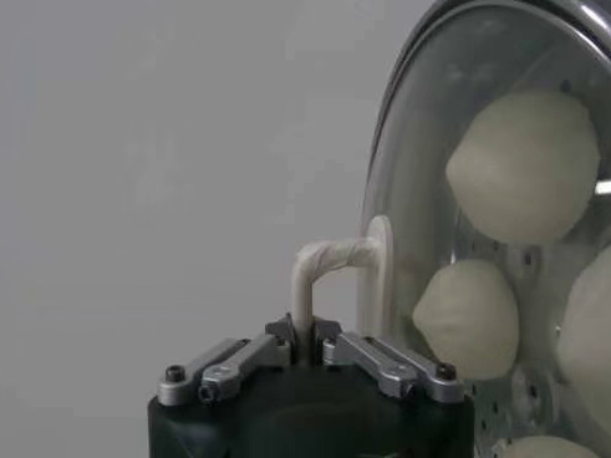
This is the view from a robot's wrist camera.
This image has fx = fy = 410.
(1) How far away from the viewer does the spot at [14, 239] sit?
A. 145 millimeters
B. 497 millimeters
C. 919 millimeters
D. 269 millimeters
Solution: B
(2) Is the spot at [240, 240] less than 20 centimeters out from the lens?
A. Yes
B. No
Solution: B
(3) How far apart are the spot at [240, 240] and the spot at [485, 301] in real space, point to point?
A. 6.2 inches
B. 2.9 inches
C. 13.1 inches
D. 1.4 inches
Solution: C
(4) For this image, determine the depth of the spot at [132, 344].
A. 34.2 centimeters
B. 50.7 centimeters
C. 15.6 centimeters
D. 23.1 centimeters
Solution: B
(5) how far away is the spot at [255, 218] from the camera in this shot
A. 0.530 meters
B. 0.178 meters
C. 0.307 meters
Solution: A
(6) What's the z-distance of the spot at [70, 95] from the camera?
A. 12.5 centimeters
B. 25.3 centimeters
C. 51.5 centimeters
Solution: C
